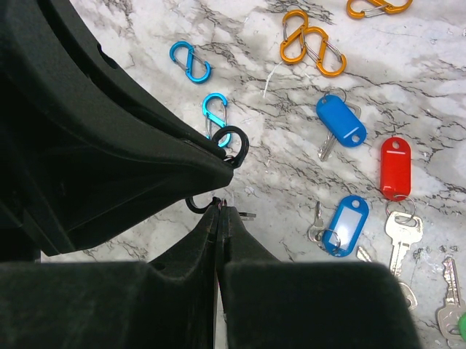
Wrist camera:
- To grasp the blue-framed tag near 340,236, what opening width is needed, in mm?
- 22mm
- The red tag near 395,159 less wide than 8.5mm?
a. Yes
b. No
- b
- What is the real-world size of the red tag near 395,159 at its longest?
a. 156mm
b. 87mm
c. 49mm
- c
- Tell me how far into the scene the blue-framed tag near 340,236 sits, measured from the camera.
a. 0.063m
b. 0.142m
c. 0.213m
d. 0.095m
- c
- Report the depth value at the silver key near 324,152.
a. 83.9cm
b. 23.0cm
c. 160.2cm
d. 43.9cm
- b
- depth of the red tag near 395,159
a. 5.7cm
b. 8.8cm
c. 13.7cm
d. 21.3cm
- d
